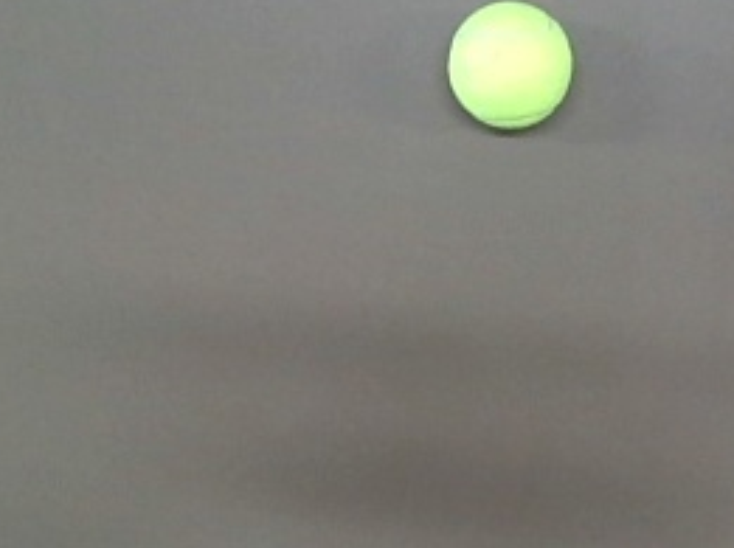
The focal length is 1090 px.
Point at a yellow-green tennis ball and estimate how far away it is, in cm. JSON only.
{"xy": [510, 66], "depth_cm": 56.4}
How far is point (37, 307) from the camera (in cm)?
64.2
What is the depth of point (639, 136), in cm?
61.6
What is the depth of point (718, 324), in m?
0.637
